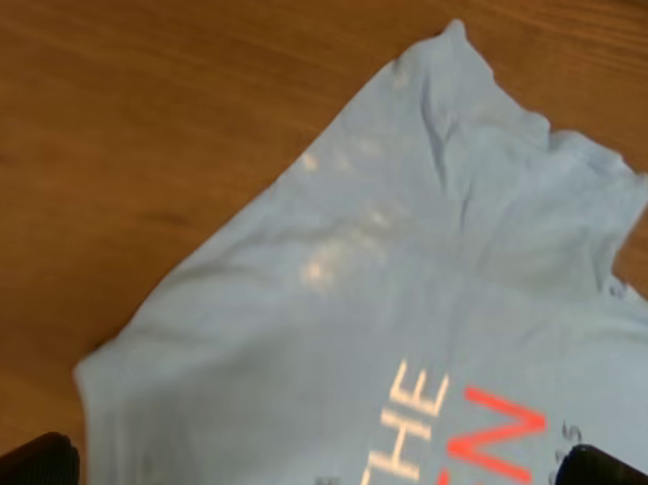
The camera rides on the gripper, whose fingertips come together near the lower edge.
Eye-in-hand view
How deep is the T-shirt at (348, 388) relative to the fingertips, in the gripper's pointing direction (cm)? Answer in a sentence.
The T-shirt at (348, 388) is 17.4 centimeters ahead.

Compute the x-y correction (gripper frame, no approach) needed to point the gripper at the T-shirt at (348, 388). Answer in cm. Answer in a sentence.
Shift 1.6 centimeters right and 11.7 centimeters down.

